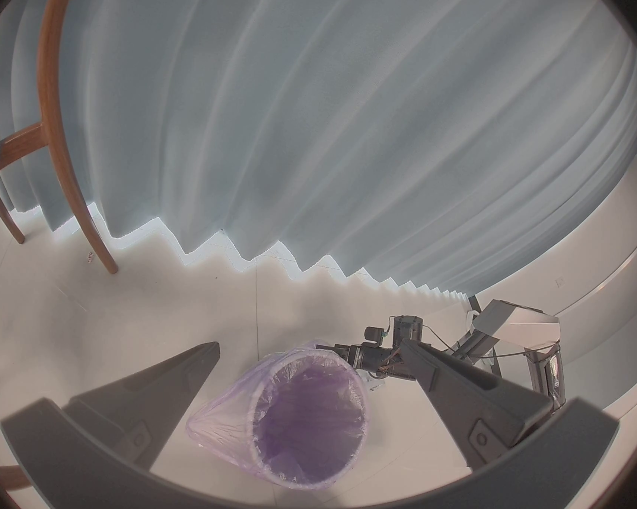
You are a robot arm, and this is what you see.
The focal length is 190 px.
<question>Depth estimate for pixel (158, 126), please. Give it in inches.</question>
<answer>9.9 inches.</answer>
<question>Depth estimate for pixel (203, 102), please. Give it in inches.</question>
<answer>7.7 inches.</answer>
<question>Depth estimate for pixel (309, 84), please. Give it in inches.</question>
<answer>9.8 inches.</answer>
